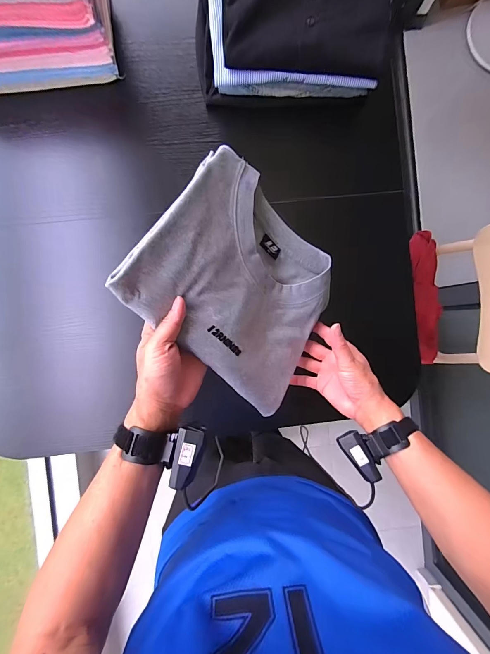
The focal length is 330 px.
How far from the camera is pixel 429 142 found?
1.690 m

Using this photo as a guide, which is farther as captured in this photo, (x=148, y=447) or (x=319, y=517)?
(x=319, y=517)

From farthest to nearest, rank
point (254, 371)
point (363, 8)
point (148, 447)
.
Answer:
point (363, 8)
point (254, 371)
point (148, 447)

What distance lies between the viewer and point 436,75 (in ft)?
4.908

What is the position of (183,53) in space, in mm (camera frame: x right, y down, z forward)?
(-122, -539, 642)

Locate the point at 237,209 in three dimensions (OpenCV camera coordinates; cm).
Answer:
(-1.0, -15.2, 42.1)

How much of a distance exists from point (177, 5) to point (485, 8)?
1440 millimetres

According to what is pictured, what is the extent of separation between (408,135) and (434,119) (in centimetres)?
40.3

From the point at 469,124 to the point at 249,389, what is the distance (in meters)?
1.954

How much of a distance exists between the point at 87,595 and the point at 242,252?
0.402m

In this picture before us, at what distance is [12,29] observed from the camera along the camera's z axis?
1.718ft

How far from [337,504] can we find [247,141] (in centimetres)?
69.4

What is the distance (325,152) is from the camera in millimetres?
691

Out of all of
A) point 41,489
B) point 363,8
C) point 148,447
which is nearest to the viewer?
point 148,447

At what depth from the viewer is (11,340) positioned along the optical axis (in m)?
0.971

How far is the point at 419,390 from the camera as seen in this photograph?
1.408 meters

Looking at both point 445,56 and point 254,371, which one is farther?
point 445,56

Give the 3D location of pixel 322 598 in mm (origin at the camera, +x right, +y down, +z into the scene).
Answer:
(68, 239, 286)

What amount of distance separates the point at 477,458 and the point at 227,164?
69.22 inches

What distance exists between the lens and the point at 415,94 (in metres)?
1.556

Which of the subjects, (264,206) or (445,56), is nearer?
(264,206)

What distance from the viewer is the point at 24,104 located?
25.97 inches

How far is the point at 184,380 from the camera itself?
14.75 inches
